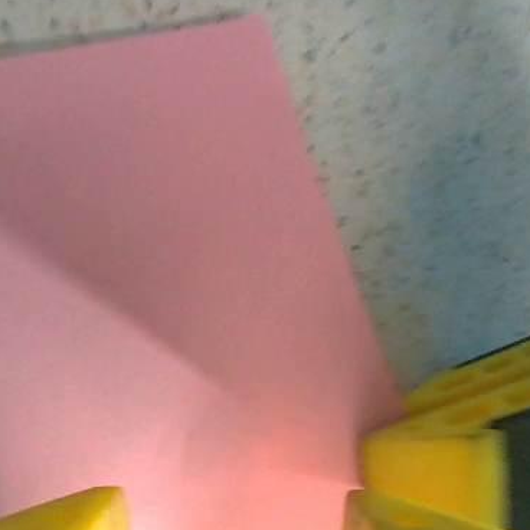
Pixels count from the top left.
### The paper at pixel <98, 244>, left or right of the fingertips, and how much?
left by 3 centimeters

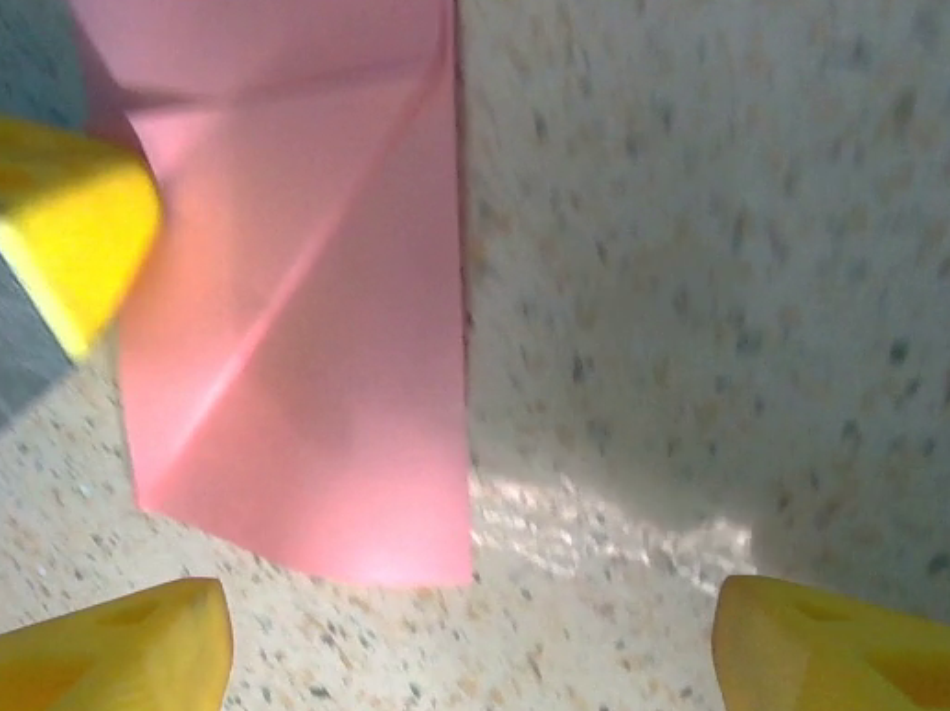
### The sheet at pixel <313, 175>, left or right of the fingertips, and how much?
left by 3 centimeters

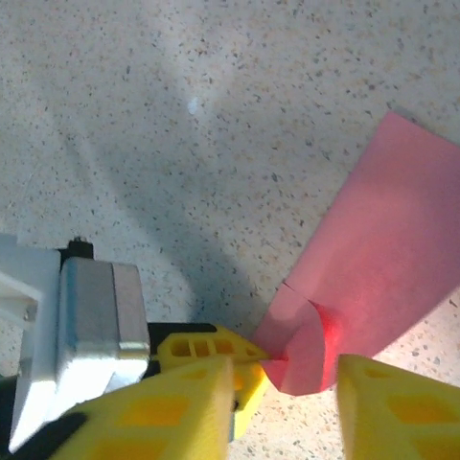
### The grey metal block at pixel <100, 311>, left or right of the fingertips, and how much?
left by 6 centimeters

